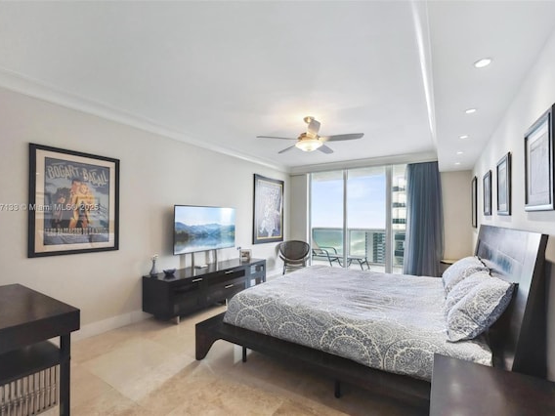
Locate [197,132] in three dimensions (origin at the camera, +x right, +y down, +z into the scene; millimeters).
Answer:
(-1171, -1120, 4104)

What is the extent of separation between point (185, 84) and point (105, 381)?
268cm

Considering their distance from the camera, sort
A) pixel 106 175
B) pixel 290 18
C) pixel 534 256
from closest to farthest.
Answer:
pixel 534 256, pixel 290 18, pixel 106 175

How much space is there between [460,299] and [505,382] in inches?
27.3

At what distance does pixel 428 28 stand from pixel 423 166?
168 inches

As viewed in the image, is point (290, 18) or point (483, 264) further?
point (483, 264)

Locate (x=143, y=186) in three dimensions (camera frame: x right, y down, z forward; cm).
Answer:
(-176, -29, 366)

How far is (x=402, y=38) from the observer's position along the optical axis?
1.89m

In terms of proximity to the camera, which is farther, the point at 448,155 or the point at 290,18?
the point at 448,155

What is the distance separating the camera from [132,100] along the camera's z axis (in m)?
3.01

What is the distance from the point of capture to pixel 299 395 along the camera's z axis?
211 centimetres

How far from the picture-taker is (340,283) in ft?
10.1

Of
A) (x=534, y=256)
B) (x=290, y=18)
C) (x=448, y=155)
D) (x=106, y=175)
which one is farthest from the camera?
(x=448, y=155)

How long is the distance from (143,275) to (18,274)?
124 centimetres

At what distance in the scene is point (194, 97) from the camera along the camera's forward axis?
2915 mm

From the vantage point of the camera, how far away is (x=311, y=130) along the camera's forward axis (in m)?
3.22

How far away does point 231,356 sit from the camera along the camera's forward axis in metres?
2.70

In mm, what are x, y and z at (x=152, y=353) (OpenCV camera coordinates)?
(-1228, 1446, 2762)

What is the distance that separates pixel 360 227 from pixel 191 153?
3801 millimetres

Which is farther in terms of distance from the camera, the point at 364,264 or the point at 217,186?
the point at 364,264

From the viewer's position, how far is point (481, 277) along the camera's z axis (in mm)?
1997

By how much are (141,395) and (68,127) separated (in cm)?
270

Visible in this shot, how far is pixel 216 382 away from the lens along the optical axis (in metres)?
2.28
